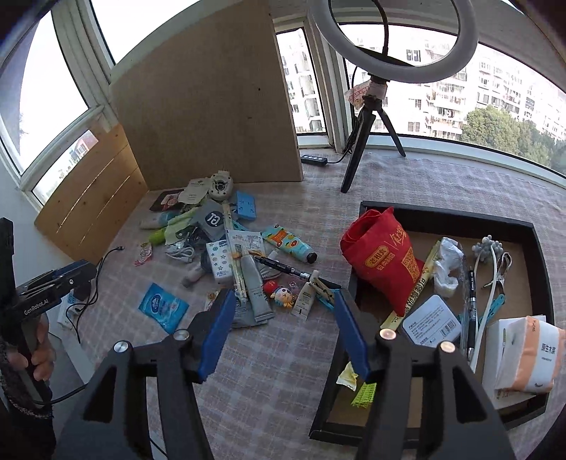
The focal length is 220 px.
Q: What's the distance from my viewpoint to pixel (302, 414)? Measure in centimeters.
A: 20 centimeters
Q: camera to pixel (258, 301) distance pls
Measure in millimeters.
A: 292 millimeters
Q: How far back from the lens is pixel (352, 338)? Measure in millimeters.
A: 82 millimeters
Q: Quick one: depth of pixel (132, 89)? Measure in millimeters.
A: 391 millimeters
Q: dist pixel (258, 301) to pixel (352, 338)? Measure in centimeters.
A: 23 centimeters
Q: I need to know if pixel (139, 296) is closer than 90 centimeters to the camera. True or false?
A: True
